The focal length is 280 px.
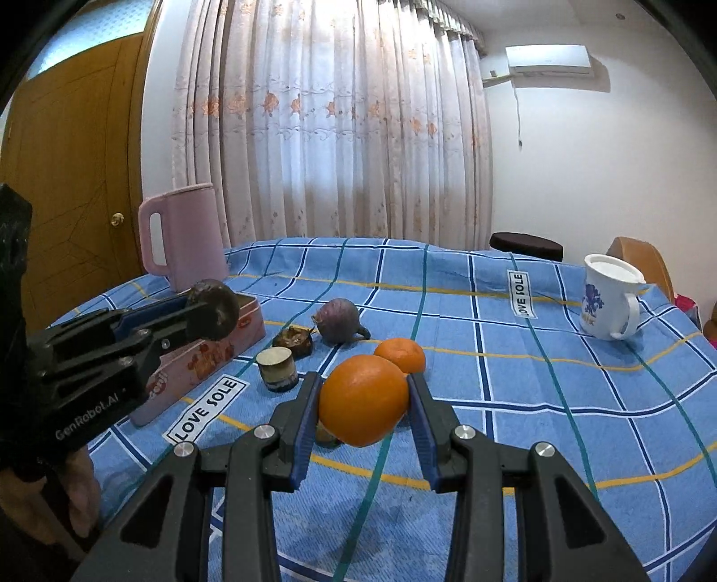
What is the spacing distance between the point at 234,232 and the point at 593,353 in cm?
124.5

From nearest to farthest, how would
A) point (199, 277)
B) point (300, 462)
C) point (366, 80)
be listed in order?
point (300, 462)
point (199, 277)
point (366, 80)

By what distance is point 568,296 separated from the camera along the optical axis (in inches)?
13.56

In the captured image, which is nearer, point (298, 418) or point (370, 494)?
point (298, 418)

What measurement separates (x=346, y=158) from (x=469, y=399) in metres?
1.400

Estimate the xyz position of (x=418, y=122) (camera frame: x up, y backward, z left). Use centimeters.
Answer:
(122.0, -147.8, -37.3)

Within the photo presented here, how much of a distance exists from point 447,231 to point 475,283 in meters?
1.765

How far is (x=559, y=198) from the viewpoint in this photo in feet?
5.867

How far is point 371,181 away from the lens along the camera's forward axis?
141.0cm

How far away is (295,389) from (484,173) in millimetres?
2474

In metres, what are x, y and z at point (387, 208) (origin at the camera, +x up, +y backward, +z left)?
(0.588, -1.542, -0.156)

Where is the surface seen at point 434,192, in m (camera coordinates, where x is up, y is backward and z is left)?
(0.815, -1.772, -0.518)

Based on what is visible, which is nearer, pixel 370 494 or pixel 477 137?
pixel 370 494

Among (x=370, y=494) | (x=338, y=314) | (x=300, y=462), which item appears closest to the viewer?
(x=300, y=462)

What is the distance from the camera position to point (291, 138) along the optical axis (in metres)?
1.083

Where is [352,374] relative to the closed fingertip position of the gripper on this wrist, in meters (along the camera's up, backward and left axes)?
(0.011, 0.026, 0.004)

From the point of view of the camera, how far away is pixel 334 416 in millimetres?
97

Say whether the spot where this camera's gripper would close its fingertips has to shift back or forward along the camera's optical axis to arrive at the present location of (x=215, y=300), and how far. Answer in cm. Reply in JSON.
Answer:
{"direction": "forward", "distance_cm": 2.3}

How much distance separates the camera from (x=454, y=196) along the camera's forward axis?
1917 millimetres

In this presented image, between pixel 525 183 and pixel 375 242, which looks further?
pixel 525 183

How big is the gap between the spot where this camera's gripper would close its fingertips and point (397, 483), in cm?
7.8

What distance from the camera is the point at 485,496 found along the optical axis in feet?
0.158

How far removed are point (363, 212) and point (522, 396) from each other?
1432mm

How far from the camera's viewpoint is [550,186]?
180.0 cm

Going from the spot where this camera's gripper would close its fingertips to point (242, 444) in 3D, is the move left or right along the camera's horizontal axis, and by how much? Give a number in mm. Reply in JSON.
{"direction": "left", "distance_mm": 35}

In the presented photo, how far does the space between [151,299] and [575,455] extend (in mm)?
684

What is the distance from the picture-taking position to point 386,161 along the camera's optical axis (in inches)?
56.33
